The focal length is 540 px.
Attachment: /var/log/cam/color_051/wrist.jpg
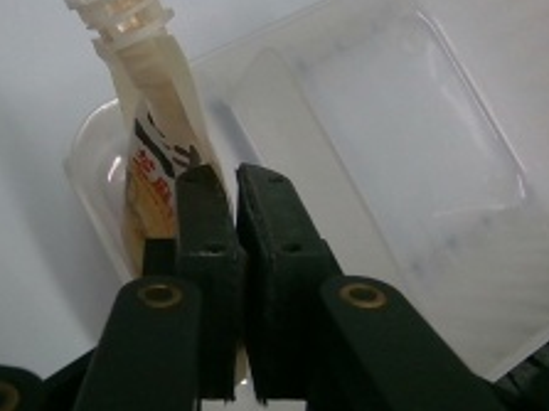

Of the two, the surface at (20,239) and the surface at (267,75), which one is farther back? The surface at (267,75)
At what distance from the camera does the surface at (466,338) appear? 27 centimetres
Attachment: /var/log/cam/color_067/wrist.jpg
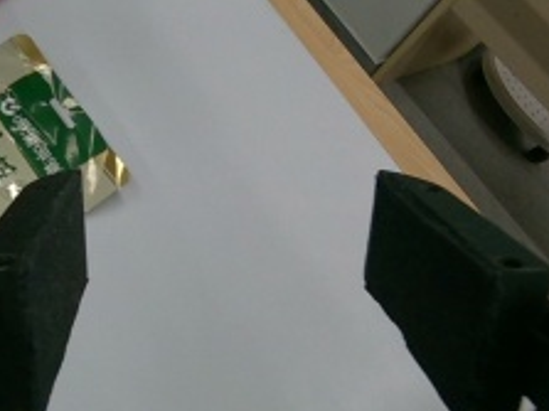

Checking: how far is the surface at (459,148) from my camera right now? 175 centimetres
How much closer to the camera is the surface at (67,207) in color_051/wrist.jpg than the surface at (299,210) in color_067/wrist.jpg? 19 centimetres
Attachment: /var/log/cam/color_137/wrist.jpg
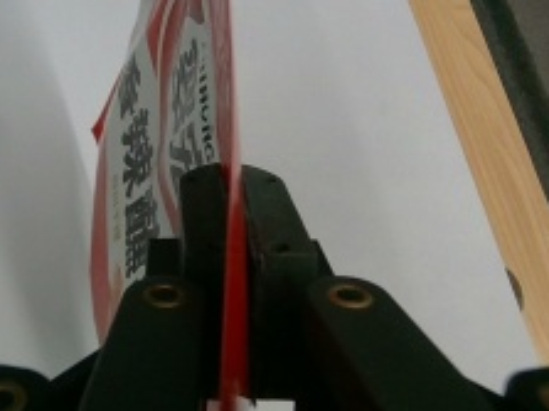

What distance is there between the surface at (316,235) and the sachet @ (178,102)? 25 centimetres
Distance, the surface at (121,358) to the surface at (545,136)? 151 centimetres
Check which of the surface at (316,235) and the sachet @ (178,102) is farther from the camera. The surface at (316,235)
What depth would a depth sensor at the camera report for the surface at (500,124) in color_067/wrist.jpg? 194 centimetres
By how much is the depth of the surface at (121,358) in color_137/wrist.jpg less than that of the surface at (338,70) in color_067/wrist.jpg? 52 centimetres
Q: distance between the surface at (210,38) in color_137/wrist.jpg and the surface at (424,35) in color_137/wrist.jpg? 41 centimetres
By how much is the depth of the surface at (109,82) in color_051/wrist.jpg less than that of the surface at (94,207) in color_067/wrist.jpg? 8 centimetres
